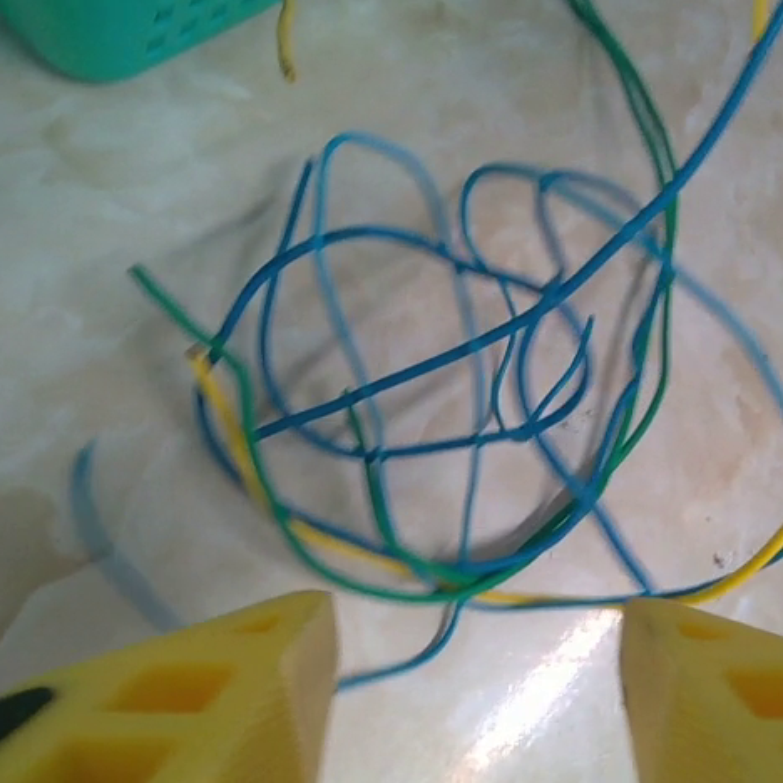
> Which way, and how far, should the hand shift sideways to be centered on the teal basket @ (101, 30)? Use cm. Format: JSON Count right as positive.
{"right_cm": -9.0}
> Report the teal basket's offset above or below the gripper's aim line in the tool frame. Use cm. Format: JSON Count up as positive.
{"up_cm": 8.0}
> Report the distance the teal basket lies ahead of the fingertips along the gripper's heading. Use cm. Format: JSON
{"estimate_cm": 10.6}
